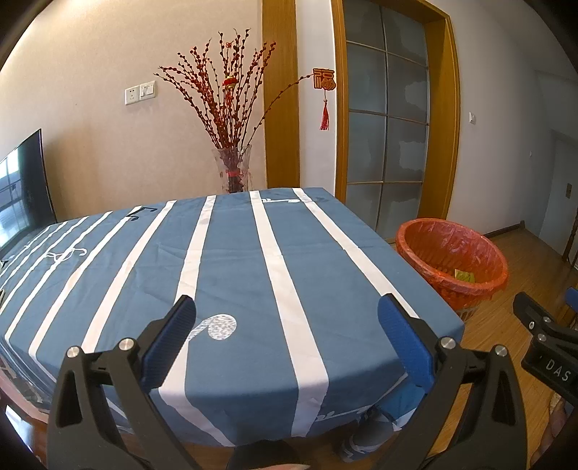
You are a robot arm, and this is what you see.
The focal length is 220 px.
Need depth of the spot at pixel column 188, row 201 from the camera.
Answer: About 60.8 cm.
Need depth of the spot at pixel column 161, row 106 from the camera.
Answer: About 75.8 cm.
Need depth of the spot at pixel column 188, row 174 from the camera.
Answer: About 94.0 cm.
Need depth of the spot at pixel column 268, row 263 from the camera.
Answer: About 33.0 cm.
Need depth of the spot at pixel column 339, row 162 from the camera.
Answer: About 105.5 cm.
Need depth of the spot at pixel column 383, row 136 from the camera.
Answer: About 133.7 cm.
